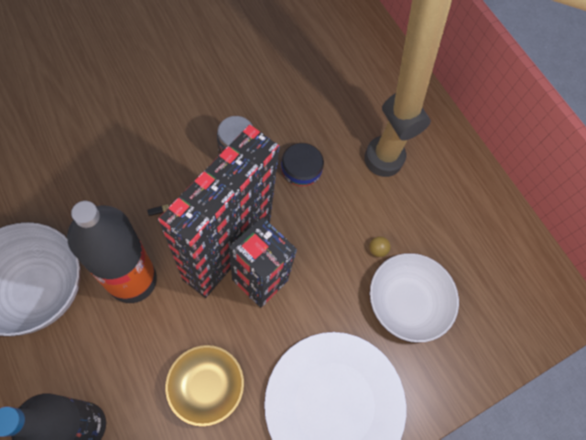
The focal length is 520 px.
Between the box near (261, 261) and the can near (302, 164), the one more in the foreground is the box.
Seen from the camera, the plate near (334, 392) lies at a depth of 904 millimetres.
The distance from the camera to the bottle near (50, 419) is 654 millimetres.
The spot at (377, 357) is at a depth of 922 millimetres.
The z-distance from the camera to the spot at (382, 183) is 1073 millimetres.
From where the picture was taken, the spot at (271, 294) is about 936 millimetres away.
